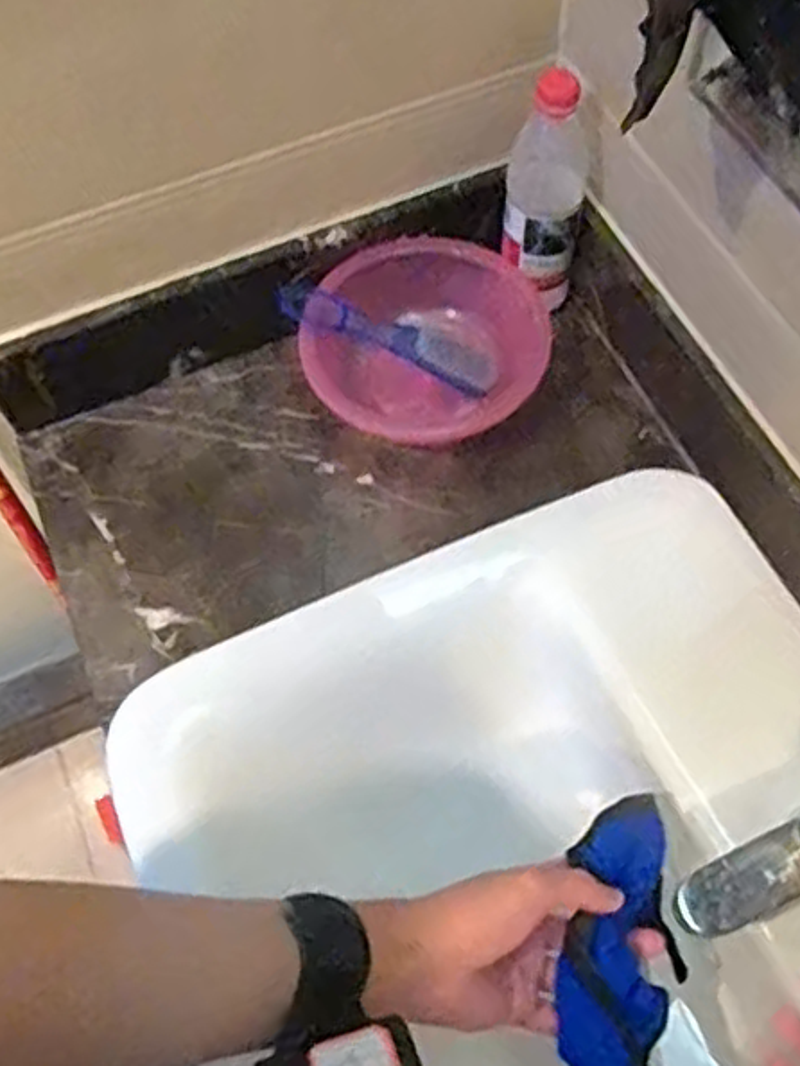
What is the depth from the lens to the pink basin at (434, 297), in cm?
83.8
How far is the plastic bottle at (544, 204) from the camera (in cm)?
80.3
